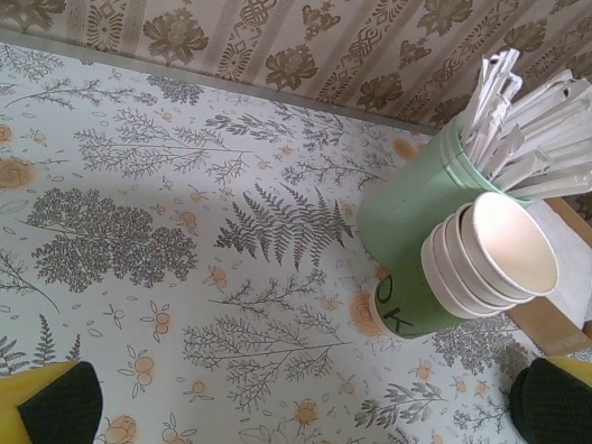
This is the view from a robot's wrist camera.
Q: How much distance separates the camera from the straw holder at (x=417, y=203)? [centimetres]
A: Depth: 40.7 cm.
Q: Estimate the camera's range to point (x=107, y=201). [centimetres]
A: It's roughly 36.7 cm from the lens.
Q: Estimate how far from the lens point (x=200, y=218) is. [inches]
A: 15.7 in, roughly.
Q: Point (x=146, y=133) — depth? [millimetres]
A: Depth: 420 mm.
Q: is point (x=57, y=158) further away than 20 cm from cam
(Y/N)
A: Y.
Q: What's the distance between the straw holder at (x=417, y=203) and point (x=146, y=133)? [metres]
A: About 0.267 m.
